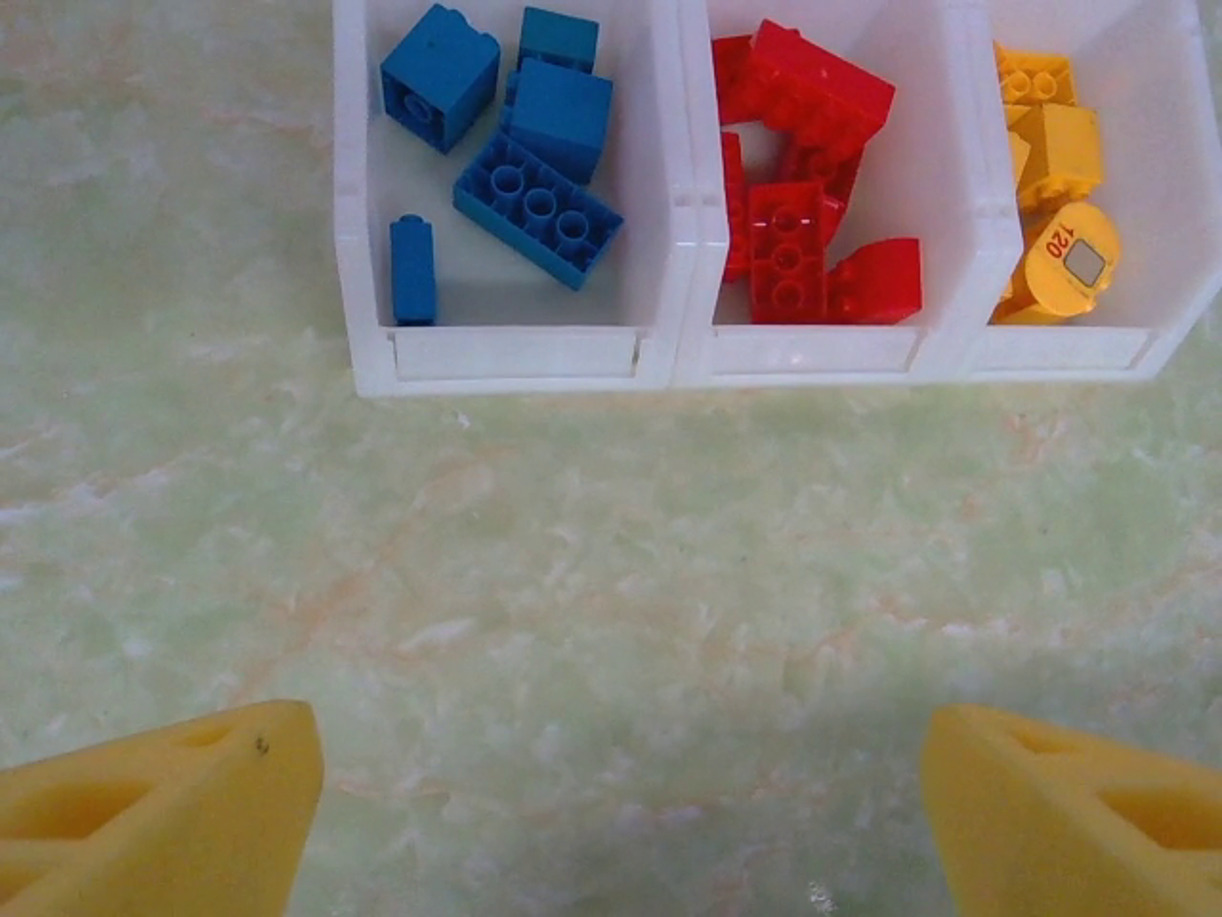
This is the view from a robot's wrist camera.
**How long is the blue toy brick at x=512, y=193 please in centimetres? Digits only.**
6.5

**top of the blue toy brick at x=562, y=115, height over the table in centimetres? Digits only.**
3.5

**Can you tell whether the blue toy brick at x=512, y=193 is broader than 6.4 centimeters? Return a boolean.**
false

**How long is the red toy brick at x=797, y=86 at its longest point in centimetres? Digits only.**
6.3

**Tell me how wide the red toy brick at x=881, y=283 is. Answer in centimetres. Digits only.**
4.0

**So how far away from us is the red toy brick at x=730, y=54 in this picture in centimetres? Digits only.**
33.5

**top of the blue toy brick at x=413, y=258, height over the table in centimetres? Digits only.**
3.5

